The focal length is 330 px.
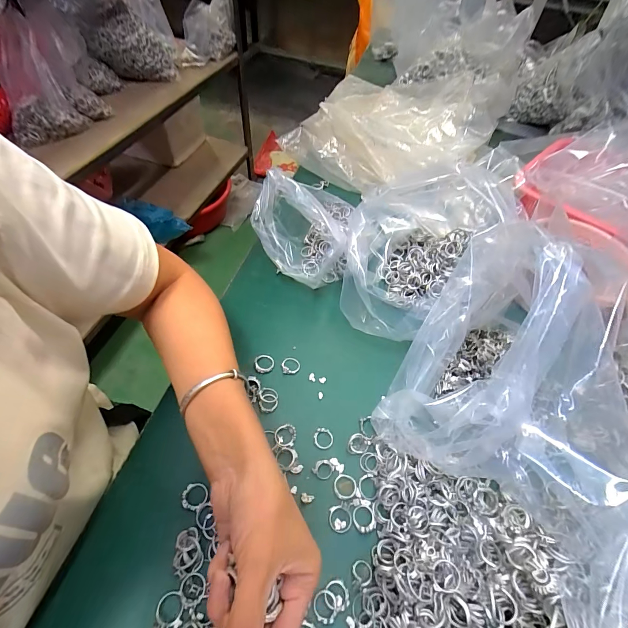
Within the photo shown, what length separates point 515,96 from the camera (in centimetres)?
77.3

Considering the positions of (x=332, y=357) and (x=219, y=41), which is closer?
(x=332, y=357)

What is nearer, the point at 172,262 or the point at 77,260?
the point at 77,260

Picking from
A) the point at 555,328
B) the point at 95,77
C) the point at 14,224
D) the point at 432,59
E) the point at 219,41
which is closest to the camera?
the point at 14,224

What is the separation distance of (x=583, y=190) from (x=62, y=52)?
1.122 metres

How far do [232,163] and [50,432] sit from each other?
55.02 inches

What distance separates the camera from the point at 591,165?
549mm

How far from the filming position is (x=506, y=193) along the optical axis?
21.42 inches

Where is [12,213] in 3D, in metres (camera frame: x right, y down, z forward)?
(-0.159, -0.053, 0.176)

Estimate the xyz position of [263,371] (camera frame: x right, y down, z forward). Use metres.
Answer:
(-0.059, 0.066, 0.385)

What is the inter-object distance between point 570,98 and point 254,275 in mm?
793

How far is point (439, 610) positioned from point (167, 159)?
169.6 centimetres

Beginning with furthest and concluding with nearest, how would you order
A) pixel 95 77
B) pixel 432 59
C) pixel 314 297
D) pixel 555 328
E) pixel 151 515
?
1. pixel 95 77
2. pixel 432 59
3. pixel 314 297
4. pixel 151 515
5. pixel 555 328

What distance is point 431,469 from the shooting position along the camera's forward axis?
316mm

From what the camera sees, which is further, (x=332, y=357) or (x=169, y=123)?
(x=169, y=123)

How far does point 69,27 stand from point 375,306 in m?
0.983

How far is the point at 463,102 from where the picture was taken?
0.712 metres

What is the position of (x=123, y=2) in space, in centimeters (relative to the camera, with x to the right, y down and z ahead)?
(-53.0, -86.5, 92.6)

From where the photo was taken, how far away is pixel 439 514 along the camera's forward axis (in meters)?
0.297

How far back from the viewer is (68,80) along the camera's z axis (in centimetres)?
82.1

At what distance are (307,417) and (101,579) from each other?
0.211 m

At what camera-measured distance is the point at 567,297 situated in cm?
22.0

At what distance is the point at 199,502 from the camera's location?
30.2 cm
